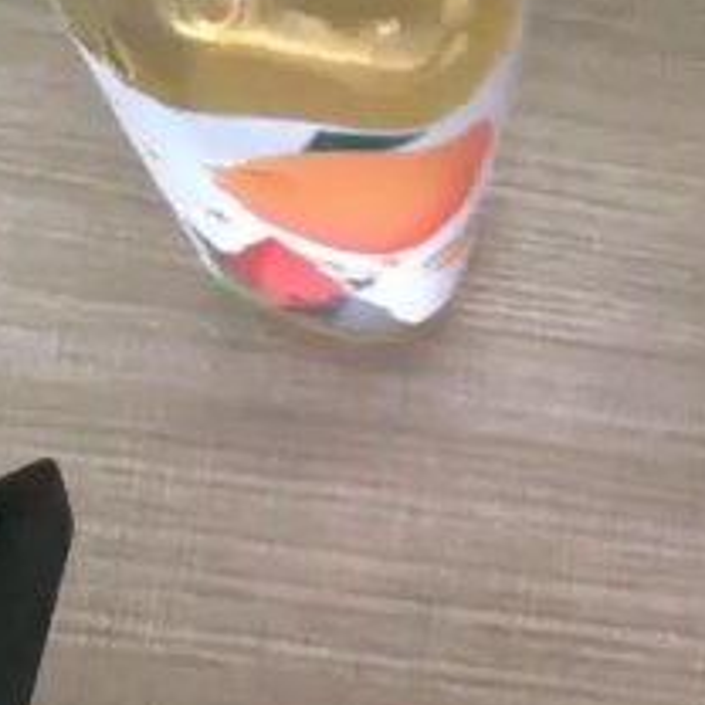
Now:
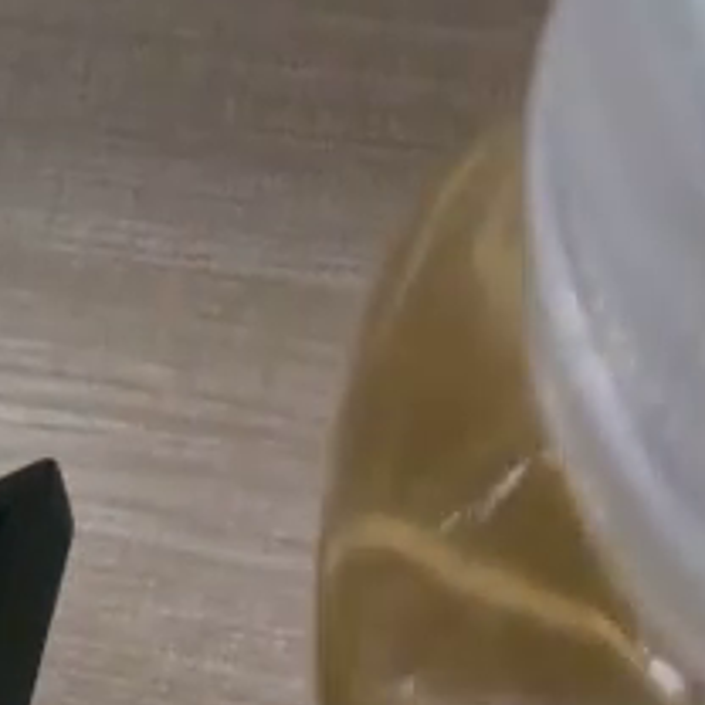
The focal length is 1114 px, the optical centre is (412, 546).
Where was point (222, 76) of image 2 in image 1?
out of view
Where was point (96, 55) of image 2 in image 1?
out of view
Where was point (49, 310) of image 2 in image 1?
out of view
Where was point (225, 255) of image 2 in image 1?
out of view
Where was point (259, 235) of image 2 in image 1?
out of view
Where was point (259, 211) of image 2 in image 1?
out of view
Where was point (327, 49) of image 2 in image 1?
out of view
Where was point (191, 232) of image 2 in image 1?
out of view
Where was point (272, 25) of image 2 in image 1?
out of view
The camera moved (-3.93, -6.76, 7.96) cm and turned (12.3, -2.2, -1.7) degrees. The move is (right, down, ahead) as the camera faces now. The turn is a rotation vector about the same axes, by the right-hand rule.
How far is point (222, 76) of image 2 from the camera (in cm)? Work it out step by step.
In image 1: out of view, so can't triangulate
Estimated depth ≈ 19.0 cm
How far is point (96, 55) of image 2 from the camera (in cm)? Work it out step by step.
In image 1: out of view, so can't triangulate
Estimated depth ≈ 19.1 cm
